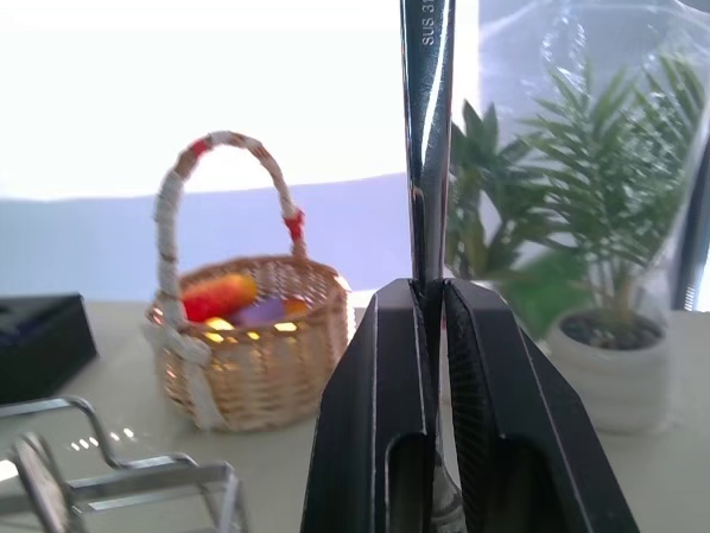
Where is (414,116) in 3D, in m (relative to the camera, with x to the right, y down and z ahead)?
(0.011, -0.028, 0.086)

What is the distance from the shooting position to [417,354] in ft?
0.220

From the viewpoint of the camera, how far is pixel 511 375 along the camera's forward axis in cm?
6.4

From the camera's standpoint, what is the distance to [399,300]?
81mm

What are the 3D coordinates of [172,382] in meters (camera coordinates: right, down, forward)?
(-0.137, 0.088, 0.352)

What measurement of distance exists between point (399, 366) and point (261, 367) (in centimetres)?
31.2

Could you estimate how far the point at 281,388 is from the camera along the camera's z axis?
372 millimetres

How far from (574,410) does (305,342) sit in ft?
1.087

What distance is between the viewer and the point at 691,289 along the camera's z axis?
81.4 centimetres

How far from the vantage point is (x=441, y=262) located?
0.094m

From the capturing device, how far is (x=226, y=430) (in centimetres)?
35.8

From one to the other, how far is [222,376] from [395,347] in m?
0.304

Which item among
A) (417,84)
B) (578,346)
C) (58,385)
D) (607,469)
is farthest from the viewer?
(58,385)

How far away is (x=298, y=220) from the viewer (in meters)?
0.571

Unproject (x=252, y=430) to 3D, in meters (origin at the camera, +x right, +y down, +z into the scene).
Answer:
(-0.079, 0.127, 0.362)

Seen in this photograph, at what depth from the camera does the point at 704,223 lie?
0.784m

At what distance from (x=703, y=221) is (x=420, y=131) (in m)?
0.907

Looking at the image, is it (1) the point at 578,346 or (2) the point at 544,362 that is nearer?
(2) the point at 544,362

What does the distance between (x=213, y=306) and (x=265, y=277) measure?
0.069m

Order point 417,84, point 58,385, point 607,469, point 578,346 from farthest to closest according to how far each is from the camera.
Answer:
point 58,385 → point 578,346 → point 417,84 → point 607,469

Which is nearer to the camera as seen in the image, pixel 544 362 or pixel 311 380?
pixel 544 362
